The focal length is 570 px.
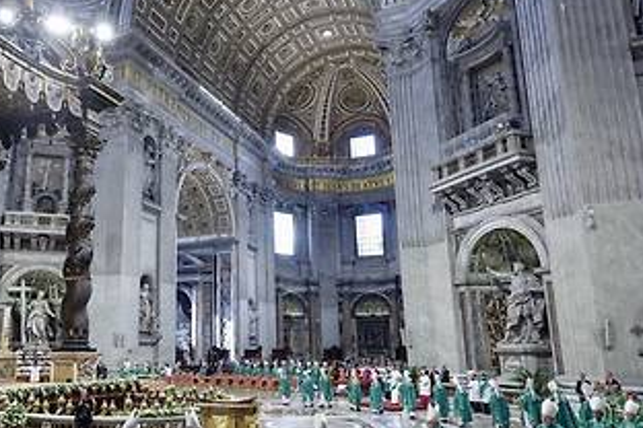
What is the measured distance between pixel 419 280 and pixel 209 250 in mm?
13065

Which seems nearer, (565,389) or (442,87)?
(565,389)

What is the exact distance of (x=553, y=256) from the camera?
12478 mm

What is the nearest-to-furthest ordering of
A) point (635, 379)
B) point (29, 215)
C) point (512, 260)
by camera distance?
point (635, 379) → point (512, 260) → point (29, 215)

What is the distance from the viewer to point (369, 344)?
3209 centimetres

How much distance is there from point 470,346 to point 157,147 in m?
13.2

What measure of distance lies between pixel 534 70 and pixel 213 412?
10170 millimetres

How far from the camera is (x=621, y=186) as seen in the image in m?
12.0

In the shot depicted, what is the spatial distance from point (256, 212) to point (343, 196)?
22.9ft

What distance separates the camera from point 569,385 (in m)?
11.7

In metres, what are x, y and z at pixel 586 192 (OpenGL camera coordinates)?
(4.88, 0.39, -12.09)

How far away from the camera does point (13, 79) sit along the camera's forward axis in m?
9.56

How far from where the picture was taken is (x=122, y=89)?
19.7m

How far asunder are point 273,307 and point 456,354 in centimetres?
1422

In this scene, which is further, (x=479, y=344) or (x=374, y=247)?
(x=374, y=247)

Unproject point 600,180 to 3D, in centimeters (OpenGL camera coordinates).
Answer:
(512, 63, -1208)

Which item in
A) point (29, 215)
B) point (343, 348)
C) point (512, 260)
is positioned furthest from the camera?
point (343, 348)

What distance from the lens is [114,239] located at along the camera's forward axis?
18440 millimetres

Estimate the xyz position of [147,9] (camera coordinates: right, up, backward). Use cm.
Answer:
(-692, 803, -2162)

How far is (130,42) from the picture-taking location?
20.0 m

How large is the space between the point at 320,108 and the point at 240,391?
19207 millimetres

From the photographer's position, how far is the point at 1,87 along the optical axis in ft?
32.8

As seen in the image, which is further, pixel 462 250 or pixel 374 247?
pixel 374 247
